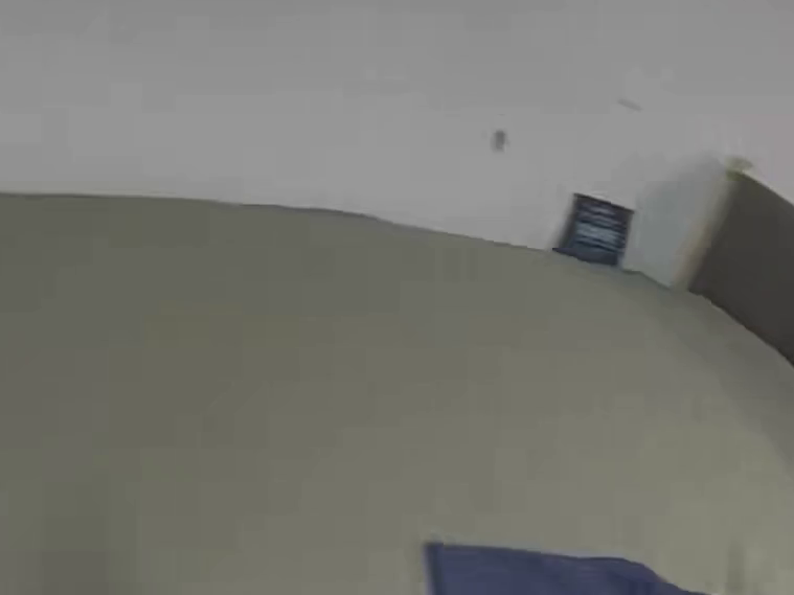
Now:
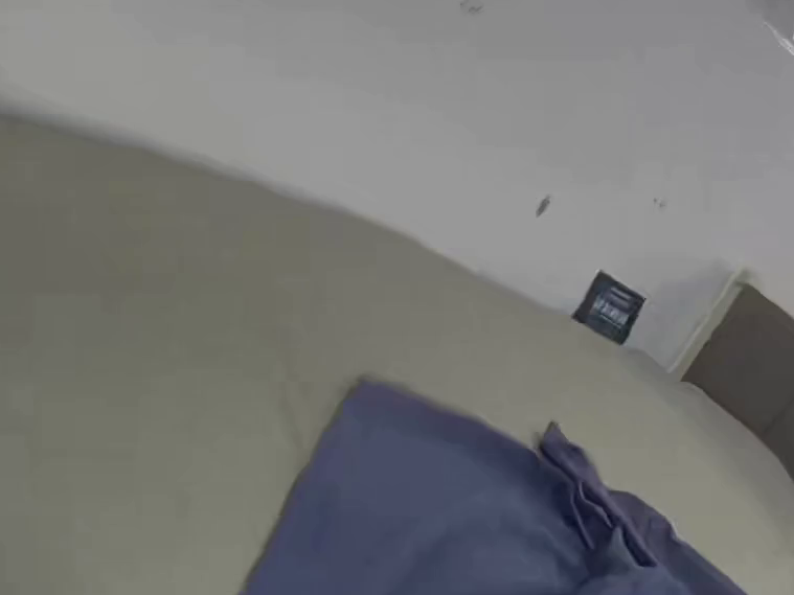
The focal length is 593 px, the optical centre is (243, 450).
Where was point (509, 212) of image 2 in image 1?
[464, 156]
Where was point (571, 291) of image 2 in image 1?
[549, 220]
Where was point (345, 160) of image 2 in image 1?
[267, 147]
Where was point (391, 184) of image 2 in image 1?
[324, 159]
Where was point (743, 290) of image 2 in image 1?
[739, 181]
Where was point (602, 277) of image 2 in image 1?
[580, 199]
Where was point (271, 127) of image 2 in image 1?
[175, 133]
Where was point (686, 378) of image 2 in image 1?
[692, 288]
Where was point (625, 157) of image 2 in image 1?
[581, 65]
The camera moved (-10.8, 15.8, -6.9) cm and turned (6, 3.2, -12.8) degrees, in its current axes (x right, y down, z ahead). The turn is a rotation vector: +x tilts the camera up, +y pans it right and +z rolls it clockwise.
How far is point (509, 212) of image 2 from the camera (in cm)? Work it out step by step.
Same point in image 1: (464, 156)
Lens distortion: too large to triangulate
Depth by eye ≈ 111.0 cm
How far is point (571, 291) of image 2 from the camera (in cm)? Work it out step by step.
Same point in image 1: (549, 220)
Lens distortion: too large to triangulate
Depth by eye ≈ 122.0 cm
